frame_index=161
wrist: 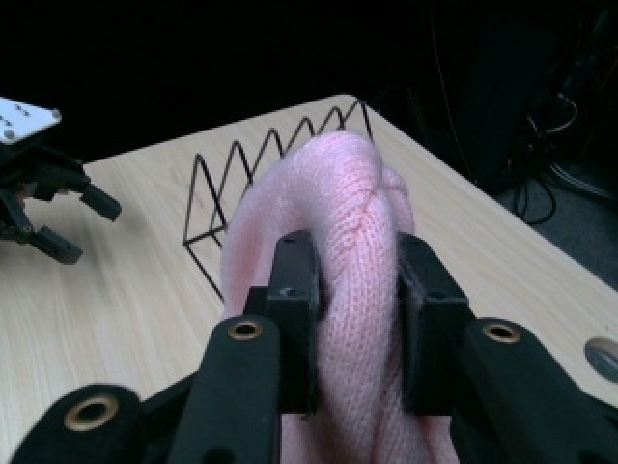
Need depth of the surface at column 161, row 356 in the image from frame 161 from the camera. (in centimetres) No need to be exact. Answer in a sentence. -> The depth of the surface at column 161, row 356 in the image from frame 161 is 38 centimeters.
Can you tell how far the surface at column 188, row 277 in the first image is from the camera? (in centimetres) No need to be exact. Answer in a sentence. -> The estimated depth of the surface at column 188, row 277 in the first image from the camera is 44 centimeters.
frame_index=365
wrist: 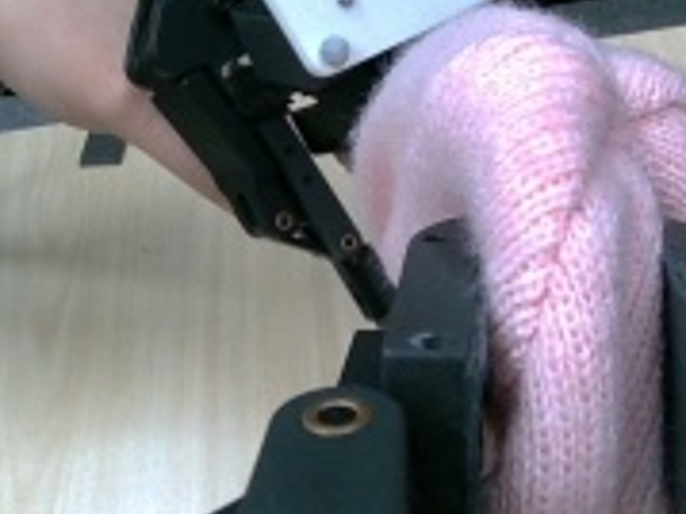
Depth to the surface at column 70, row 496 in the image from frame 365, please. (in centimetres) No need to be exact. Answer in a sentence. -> Looking through the camera, the surface at column 70, row 496 in the image from frame 365 is about 35 centimeters away.
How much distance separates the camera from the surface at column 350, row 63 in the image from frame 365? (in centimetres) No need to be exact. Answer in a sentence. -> The range from the camera to the surface at column 350, row 63 in the image from frame 365 is 19 centimeters.
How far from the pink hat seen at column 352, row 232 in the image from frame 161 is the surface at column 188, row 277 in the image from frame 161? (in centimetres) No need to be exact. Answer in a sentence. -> From the surface at column 188, row 277 in the image from frame 161 to the pink hat seen at column 352, row 232 in the image from frame 161 it is 39 centimeters.
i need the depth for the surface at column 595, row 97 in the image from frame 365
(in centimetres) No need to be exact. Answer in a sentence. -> Looking through the camera, the surface at column 595, row 97 in the image from frame 365 is about 9 centimeters away.
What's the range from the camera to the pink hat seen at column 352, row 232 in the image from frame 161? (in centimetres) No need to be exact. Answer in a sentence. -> The pink hat seen at column 352, row 232 in the image from frame 161 sits 9 centimeters from the camera.
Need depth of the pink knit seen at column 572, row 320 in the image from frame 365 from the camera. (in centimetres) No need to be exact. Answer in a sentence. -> The camera depth at the pink knit seen at column 572, row 320 in the image from frame 365 is 8 centimeters.
